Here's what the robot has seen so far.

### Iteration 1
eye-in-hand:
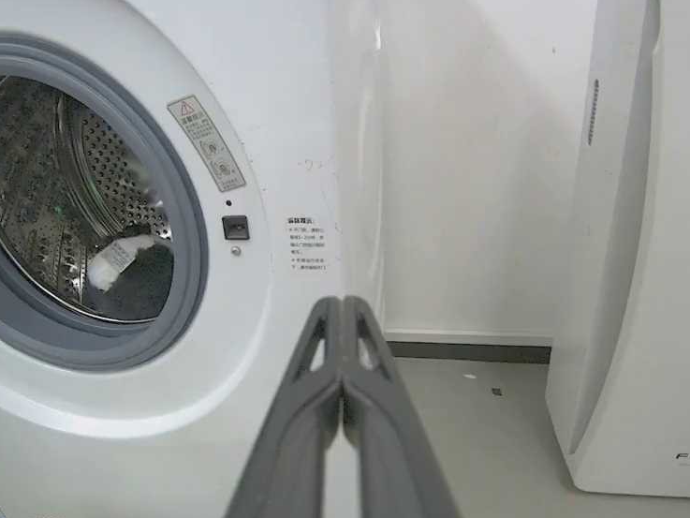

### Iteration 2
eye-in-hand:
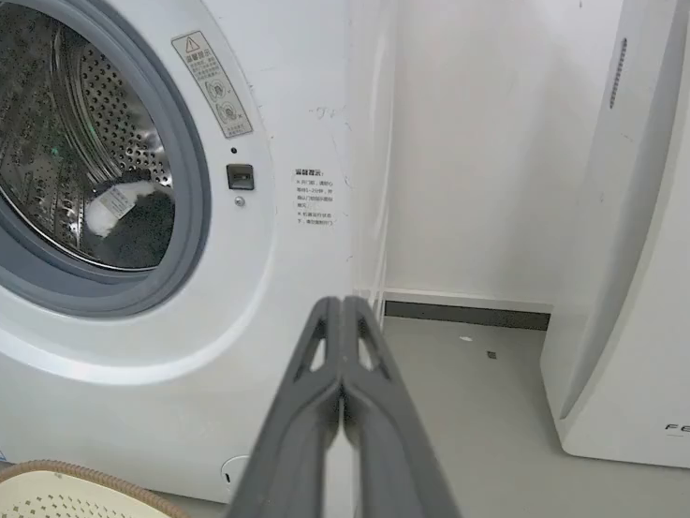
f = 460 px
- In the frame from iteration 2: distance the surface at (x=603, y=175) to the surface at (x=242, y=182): 0.463 m
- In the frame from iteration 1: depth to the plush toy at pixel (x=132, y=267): 0.572 m
